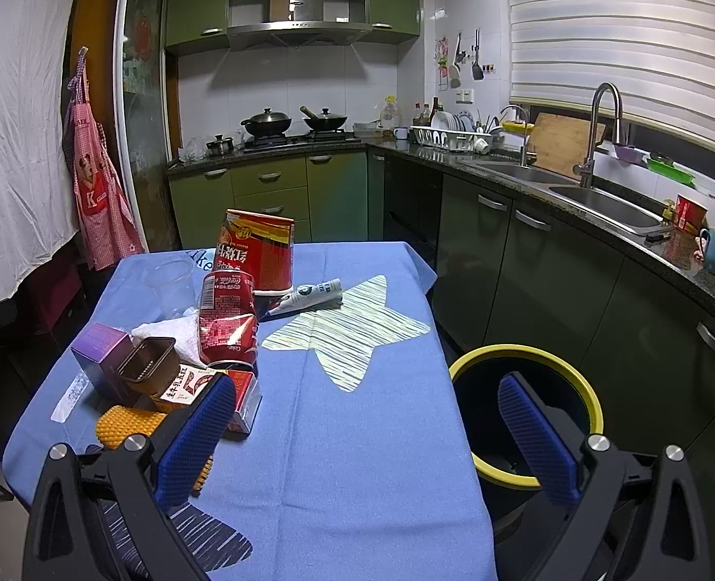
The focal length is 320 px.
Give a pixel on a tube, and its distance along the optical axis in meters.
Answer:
[313, 295], 0.446 meters

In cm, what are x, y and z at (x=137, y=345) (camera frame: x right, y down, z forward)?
(-26.7, 6.7, 31.1)

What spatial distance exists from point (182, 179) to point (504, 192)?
5.669ft

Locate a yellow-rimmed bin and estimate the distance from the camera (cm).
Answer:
(535,362), 42.0 cm

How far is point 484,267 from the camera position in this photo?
1.062m

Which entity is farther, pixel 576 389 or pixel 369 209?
pixel 369 209

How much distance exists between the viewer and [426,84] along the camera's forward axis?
6.067 ft

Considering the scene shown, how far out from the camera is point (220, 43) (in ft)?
4.912

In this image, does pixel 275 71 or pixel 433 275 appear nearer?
pixel 433 275

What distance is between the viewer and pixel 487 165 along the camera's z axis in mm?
1155

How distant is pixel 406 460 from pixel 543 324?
76.3 cm

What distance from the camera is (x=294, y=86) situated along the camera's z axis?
6.496ft

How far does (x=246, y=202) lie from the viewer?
1.832m

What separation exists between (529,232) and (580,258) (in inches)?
7.60

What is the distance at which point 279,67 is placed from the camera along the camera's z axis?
1867 mm

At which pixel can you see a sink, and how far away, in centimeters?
[576,192], 83.7 centimeters

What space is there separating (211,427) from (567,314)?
0.888m

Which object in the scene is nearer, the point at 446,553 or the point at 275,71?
the point at 446,553

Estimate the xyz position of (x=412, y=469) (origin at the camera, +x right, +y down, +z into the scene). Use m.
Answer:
(0.047, 0.158, 0.244)

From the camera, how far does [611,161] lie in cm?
89.4
